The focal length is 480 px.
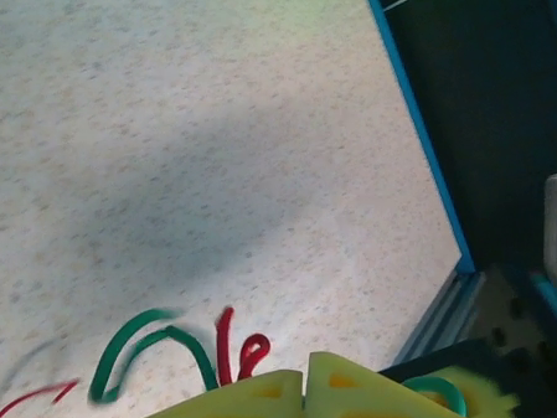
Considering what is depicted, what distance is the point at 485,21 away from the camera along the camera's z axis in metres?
0.545

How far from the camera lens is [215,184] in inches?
12.22

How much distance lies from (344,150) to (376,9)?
0.817 feet

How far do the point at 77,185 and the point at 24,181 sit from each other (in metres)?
0.025

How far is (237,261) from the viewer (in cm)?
30.9

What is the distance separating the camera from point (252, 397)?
7.5 centimetres

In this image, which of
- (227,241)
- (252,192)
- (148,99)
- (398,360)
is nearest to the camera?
(148,99)

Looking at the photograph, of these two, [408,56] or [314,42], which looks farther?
[408,56]

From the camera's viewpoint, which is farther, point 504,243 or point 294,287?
point 504,243

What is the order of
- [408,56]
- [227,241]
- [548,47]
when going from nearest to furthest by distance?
[227,241] → [548,47] → [408,56]

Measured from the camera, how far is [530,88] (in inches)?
21.28

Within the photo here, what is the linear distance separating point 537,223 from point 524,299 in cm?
50.1

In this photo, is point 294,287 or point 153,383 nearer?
point 153,383

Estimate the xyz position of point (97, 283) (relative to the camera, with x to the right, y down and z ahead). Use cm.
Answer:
(-8.8, 3.6, 23.7)

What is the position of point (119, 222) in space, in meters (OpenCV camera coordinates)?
(-0.082, 0.007, 0.253)

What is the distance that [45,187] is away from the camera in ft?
0.749

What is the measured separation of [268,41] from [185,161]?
15.0 cm

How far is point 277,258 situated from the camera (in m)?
0.338

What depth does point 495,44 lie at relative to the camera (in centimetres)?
54.6

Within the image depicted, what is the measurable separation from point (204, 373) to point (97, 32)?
0.647 ft

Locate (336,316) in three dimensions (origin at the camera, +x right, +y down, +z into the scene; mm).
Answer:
(45, 84, 374)

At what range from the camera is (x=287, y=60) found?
0.404 metres

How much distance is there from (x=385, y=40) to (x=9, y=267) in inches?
19.76
